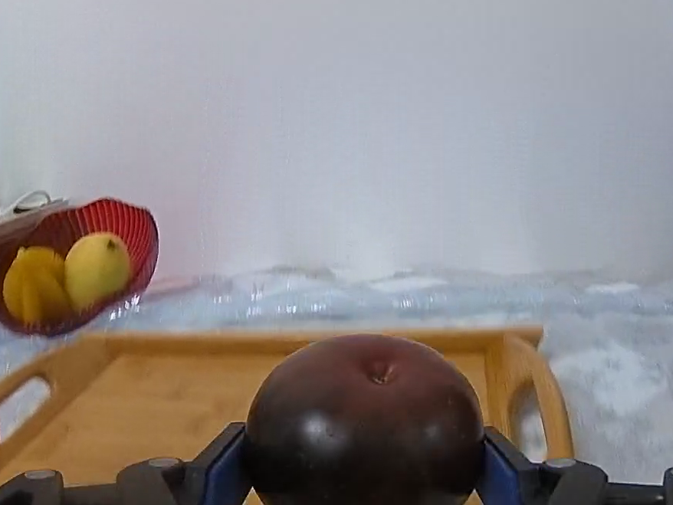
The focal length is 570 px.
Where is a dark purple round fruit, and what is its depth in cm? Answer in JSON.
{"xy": [363, 444], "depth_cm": 11.4}
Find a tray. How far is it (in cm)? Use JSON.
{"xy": [155, 389], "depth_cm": 39.4}
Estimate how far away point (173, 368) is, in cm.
42.5
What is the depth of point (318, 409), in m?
0.118
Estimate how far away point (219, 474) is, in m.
0.106
